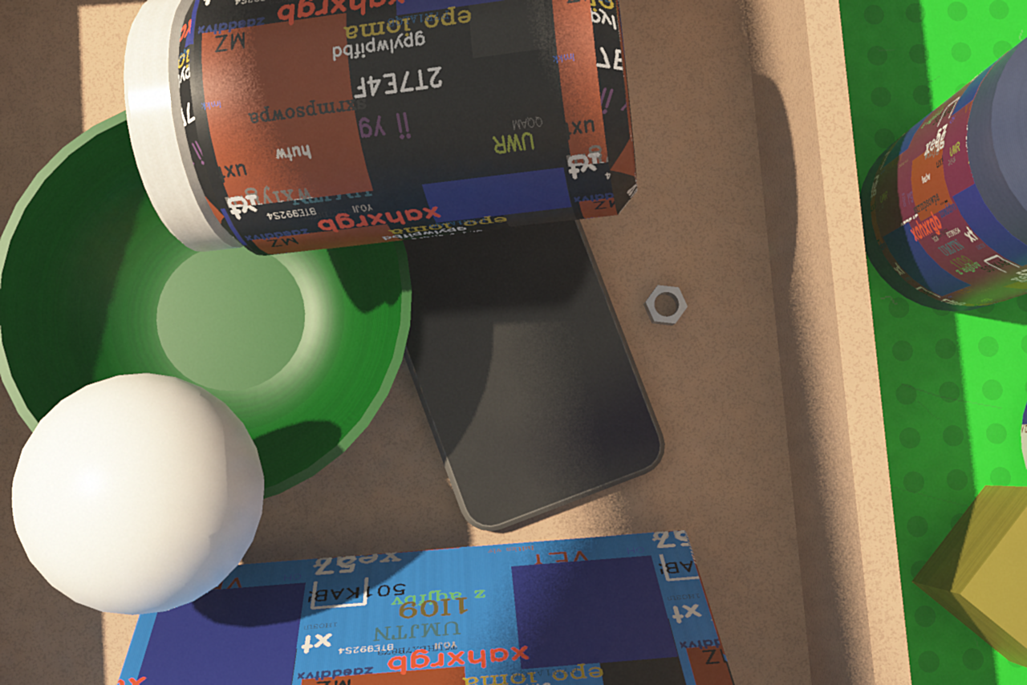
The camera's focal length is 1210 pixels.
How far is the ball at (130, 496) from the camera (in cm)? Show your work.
Actual size: about 6.4 cm
Edges: (18, 534), (257, 454)
Apparent size = sqrt((257 - 18)^2 + (534 - 454)^2) = 252 px
Depth = focal length * actual size / apparent size = 1210 * 6.4 / 252 = 30.7 cm
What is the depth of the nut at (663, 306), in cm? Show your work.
Actual size: about 1.5 cm
Edges: (652, 322), (678, 287)
Apparent size = sqrt((678 - 652)^2 + (322 - 287)^2) = 44 px
Depth = focal length * actual size / apparent size = 1210 * 1.5 / 44 = 41.2 cm
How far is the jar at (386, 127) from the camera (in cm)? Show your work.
Actual size: about 12.9 cm
Edges: (128, 127), (631, 127)
Apparent size = 631 - 128 = 503 px
Depth = focal length * actual size / apparent size = 1210 * 12.9 / 503 = 31.0 cm
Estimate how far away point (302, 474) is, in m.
0.37
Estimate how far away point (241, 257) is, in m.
0.42
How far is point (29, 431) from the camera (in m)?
0.42
